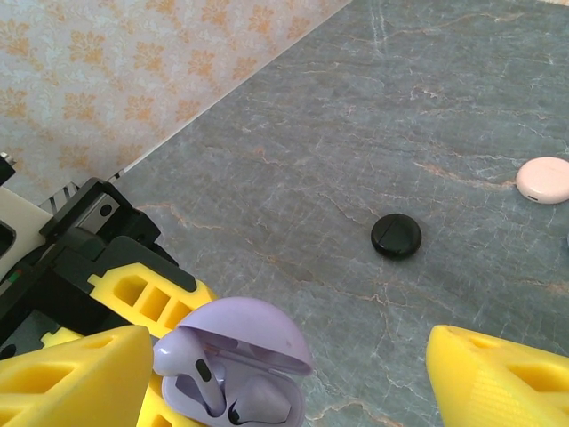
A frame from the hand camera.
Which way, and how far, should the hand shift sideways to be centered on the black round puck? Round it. 0.11 m right
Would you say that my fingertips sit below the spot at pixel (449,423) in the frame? no
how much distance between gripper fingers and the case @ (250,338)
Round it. approximately 0.02 m
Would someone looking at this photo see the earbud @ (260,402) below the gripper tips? yes
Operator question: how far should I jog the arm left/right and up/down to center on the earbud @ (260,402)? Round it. 0.01 m left, 0.03 m down
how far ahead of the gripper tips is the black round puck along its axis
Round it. approximately 0.23 m
